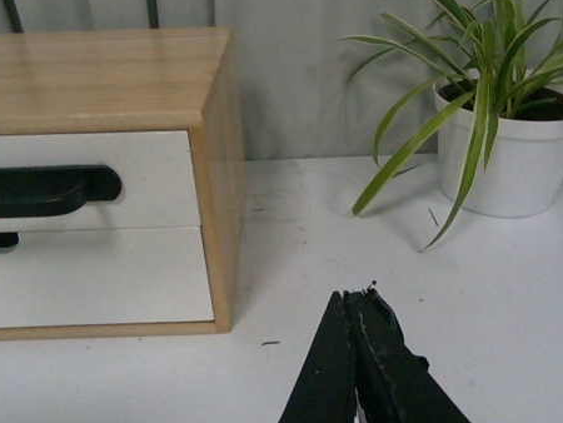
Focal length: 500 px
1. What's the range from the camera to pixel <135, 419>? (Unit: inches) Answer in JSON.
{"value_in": 14.9}
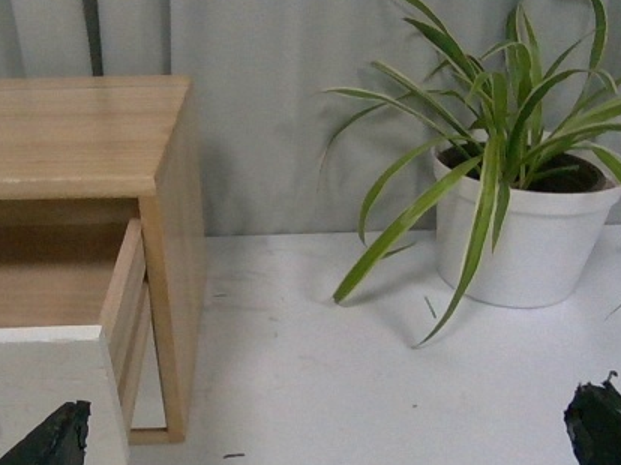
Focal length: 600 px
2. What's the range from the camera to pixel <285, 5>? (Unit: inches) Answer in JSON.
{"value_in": 23.1}
